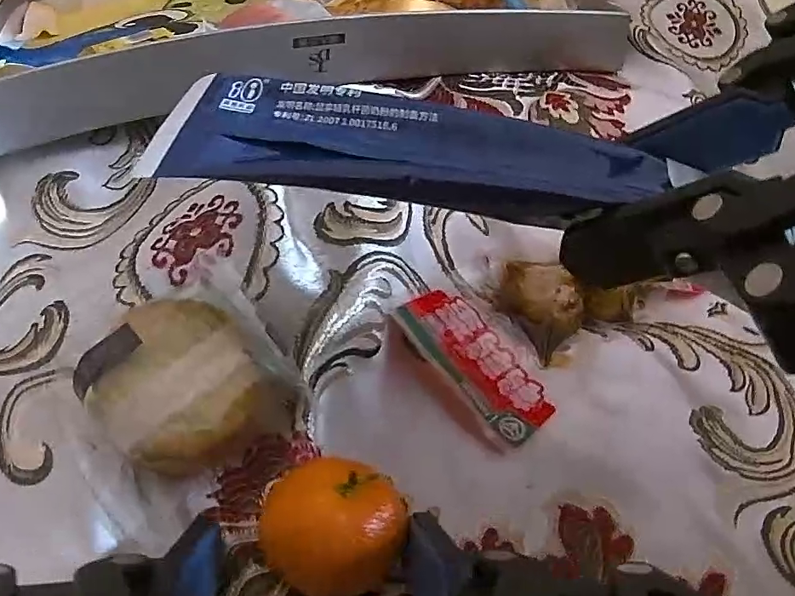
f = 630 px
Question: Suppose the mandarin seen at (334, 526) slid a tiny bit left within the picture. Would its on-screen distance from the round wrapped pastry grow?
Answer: no

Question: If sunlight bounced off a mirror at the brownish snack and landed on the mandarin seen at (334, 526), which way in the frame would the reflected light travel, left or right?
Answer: left

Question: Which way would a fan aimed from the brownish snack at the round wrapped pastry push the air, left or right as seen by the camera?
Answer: left

